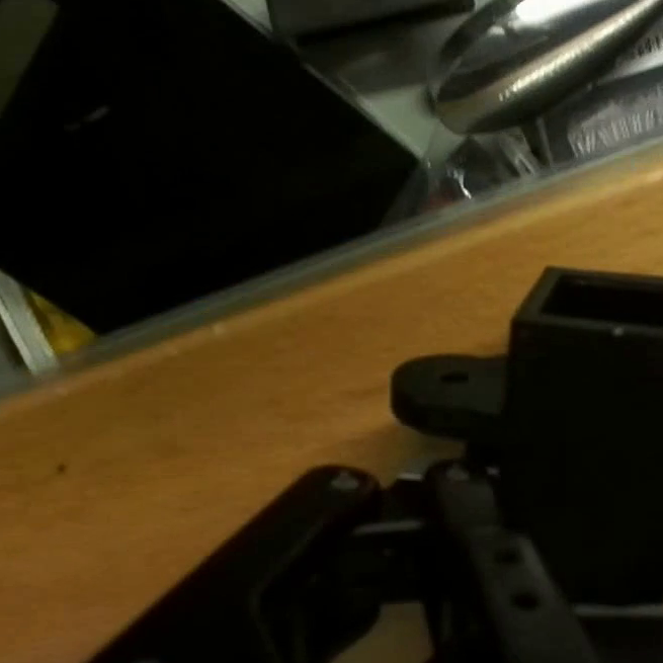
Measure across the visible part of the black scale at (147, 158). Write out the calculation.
True size ≈ 14.5 cm
Opposite edges: (31, 286), (233, 11)
Apparent size = sqrt((233 - 31)^2 + (286 - 11)^2) = 341 px
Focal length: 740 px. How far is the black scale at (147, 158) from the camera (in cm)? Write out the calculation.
Depth = focal length * true size / apparent size = 740 * 14.5 / 341 = 31.5 cm
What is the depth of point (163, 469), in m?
0.214
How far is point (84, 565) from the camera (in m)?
0.230
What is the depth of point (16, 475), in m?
0.222
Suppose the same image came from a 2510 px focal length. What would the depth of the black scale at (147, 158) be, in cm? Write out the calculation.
Depth = focal length * true size / apparent size = 2510 * 14.5 / 341 = 106.7 cm
